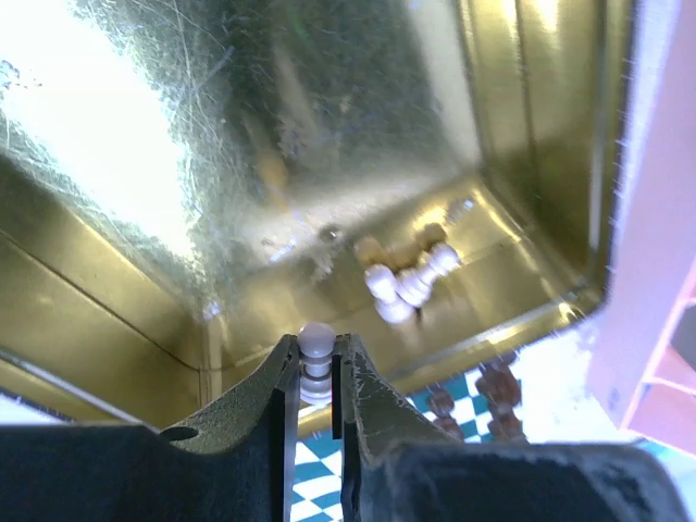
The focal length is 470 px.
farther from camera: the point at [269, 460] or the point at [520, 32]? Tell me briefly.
The point at [520, 32] is further.
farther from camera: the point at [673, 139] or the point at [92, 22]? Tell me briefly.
The point at [673, 139] is further.
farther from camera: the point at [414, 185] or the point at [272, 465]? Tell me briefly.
The point at [414, 185] is further.
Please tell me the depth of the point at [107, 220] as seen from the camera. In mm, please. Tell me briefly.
About 149 millimeters.
